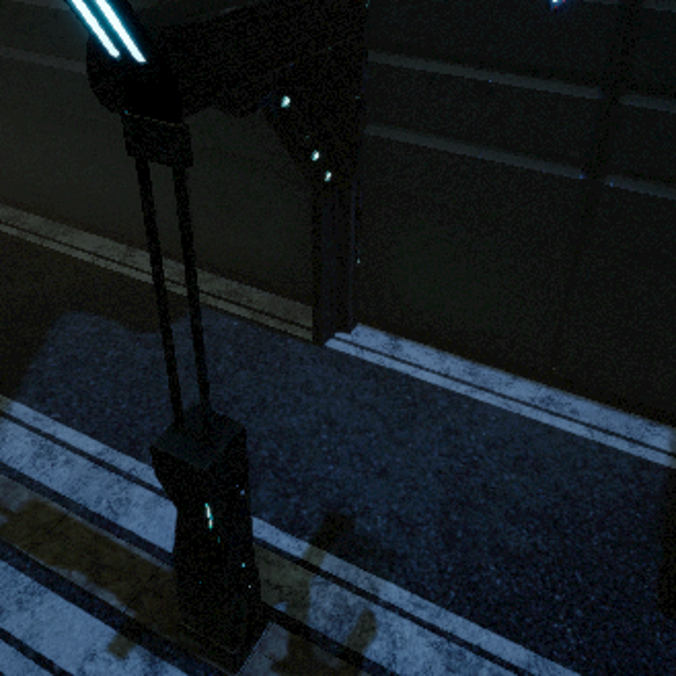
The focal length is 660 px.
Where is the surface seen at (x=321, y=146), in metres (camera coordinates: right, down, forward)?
(-0.19, -2.27, 7.53)

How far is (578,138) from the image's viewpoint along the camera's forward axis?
6.79 meters

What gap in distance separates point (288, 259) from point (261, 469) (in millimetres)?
3547

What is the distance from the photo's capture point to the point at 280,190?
9.46 m

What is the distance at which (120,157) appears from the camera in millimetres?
10696

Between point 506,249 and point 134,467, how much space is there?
5.13m

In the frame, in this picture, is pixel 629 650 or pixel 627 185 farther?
pixel 627 185

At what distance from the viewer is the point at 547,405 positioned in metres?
8.63

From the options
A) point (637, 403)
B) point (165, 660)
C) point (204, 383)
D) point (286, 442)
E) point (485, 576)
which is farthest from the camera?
point (637, 403)

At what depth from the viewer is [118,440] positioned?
26.8 feet

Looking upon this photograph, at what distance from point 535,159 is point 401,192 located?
178 cm

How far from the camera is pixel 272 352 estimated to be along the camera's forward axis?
9.41m

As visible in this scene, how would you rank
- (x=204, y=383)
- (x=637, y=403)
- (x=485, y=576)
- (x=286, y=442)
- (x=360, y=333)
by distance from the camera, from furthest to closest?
(x=360, y=333), (x=637, y=403), (x=286, y=442), (x=485, y=576), (x=204, y=383)

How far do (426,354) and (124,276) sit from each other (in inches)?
201

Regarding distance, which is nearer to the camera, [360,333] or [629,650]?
[629,650]

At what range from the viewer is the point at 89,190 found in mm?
11528

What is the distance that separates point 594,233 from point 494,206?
1.20 m

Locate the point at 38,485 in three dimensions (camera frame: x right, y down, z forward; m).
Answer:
(-3.26, 1.55, 7.70)

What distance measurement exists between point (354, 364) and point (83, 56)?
20.2ft

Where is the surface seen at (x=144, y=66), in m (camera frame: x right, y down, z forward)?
(-0.94, -1.32, 3.07)

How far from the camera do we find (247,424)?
8.37 metres

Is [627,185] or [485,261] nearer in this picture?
[627,185]

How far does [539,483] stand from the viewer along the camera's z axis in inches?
303
